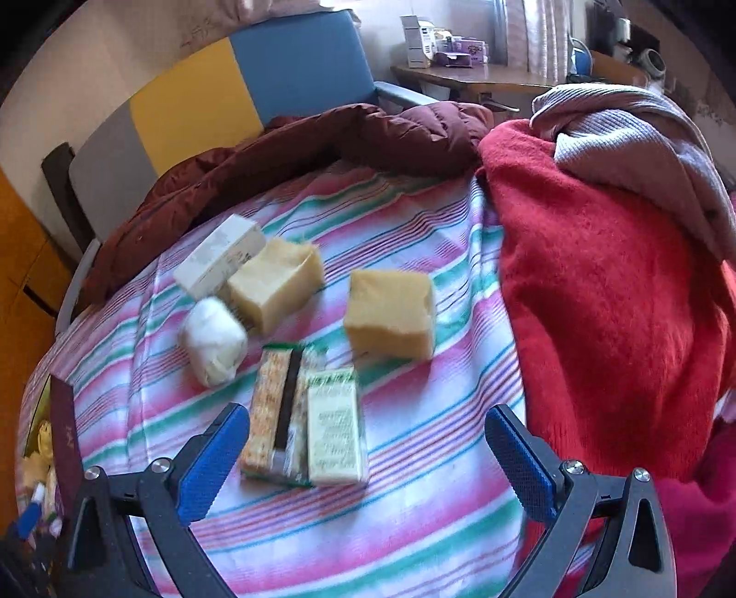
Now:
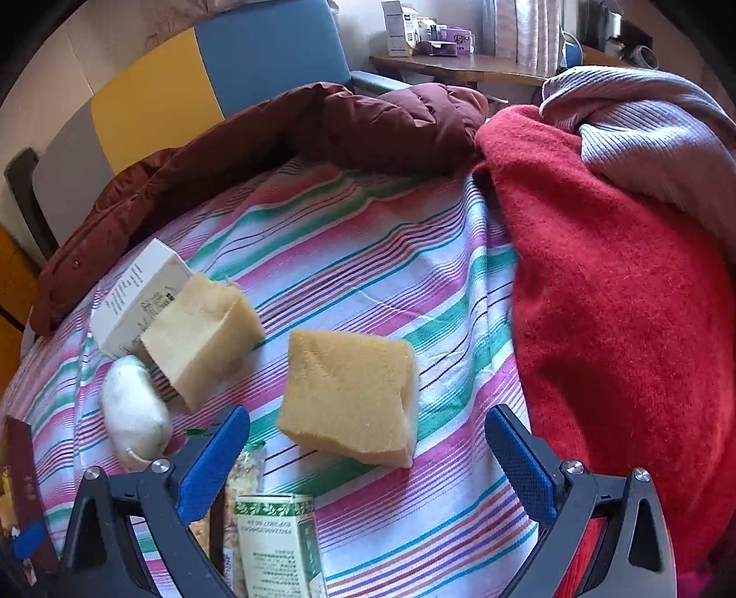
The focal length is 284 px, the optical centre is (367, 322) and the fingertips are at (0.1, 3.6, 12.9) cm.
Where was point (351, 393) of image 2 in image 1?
[393, 302]
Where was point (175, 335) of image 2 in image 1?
[259, 277]
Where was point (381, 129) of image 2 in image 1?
[406, 141]
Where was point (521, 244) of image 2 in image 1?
[504, 219]
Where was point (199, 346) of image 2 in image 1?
[280, 283]
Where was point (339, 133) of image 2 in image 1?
[375, 144]
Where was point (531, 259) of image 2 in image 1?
[510, 228]
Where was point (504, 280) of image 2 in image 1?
[495, 247]
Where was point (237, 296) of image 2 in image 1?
[312, 249]
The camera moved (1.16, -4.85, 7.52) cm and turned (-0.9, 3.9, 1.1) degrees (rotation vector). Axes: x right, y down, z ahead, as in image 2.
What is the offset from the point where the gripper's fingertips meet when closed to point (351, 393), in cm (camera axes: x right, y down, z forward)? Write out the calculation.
Same point in image 1: (393, 302)
Lens distortion: small
Corrected for the turn = (393, 302) rotated by (0.9, -3.9, -1.1) degrees = (373, 297)
Parallax in y = 297 - 393 = -96 px
Pixels from centre = 297 - 322 = -25 px
Depth = (focal length * move down - pixels from centre * move ahead) / parallax = (284 * (-4.85) - (-25) * 7.52) / (-96) = (-1377.4 - (-188)) / (-96) = -1189.4 / (-96) = 12.4 cm
Right of the camera = (x - centre x) * depth / focal length = (351 - 367) * 12.4 / 284 = -0.7 cm
Down from the camera = (y - centre y) * depth / focal length = (393 - 322) * 12.4 / 284 = 3.1 cm
Offset = (right, down, depth) - fingertips = (-0.7, 3.1, 12.4) - (0.1, 3.6, 12.9) = (-0.8, -0.5, -0.5) cm
Would closing now pinch that exact spot? yes
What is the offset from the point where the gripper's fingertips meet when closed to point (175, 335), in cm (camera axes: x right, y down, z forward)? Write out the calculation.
Same point in image 1: (259, 277)
Lens distortion: too large to triangulate
Depth by eye: about 14.5 cm
Right of the camera: about -11.7 cm
Down from the camera: about 0.8 cm
Offset = (right, down, depth) - fingertips = (-11.7, 0.8, 14.5) - (0.1, 3.6, 12.9) = (-11.8, -2.8, 1.6) cm
Would closing now pinch that exact spot? no
